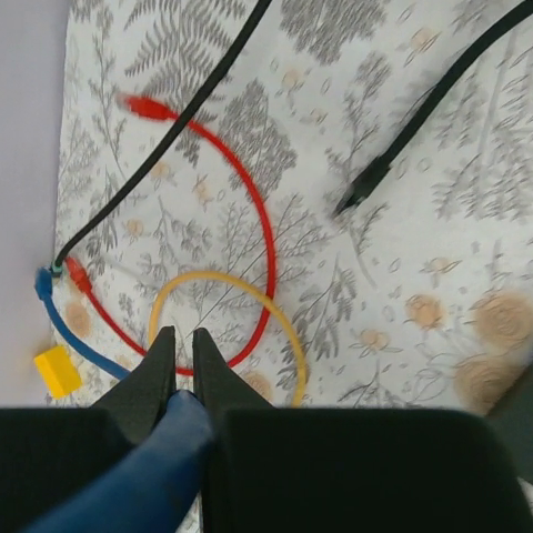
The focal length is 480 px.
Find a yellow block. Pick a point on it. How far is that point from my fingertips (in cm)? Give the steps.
Where the fingertips would meet: pixel (188, 332), depth ≈ 14.9 cm
Yellow block: pixel (57, 369), depth ≈ 49.6 cm
Ahead = object depth − fingertip depth = 49.6 − 14.9 = 34.7 cm
Right of the fingertips ≈ -14.2 cm
Down from the fingertips ≈ 8.3 cm
Total distance = √(ahead² + right² + down²) = √(34.7² + (-14.2)² + 8.3²) = 38.4 cm
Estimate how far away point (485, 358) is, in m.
0.26
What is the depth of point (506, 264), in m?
0.24
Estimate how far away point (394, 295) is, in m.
0.28
